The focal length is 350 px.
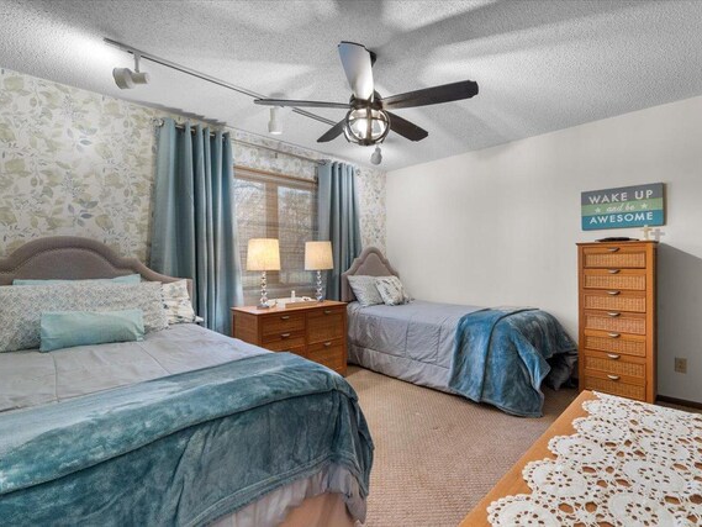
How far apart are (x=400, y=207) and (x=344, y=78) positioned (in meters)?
2.62

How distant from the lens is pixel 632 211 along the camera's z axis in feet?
9.81

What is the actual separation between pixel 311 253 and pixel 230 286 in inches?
33.5

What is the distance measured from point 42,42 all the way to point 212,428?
2.46 metres

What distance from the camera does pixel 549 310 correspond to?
347cm

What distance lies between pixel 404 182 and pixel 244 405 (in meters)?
4.17

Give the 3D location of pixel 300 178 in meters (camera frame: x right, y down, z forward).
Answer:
(-0.57, -0.97, 4.06)

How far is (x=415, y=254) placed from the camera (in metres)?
4.75

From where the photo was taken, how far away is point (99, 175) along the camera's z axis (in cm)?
278

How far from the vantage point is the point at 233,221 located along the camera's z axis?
3365 mm

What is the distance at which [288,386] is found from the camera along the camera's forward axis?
4.20ft

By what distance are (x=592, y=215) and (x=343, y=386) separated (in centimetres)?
305

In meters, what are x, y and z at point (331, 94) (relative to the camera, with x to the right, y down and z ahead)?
(-0.14, -1.28, 2.68)

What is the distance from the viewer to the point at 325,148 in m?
4.04

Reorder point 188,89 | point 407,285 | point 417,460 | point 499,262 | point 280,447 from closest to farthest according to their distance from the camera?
point 280,447, point 417,460, point 188,89, point 499,262, point 407,285

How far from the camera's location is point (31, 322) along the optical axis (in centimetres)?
196

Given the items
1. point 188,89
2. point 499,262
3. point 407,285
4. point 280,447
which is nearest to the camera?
point 280,447

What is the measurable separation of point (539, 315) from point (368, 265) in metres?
2.07

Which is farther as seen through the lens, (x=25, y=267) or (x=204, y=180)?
(x=204, y=180)

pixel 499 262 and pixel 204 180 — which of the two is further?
pixel 499 262

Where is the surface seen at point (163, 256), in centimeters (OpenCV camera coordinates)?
(-151, -6, 293)

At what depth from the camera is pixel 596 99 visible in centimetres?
274
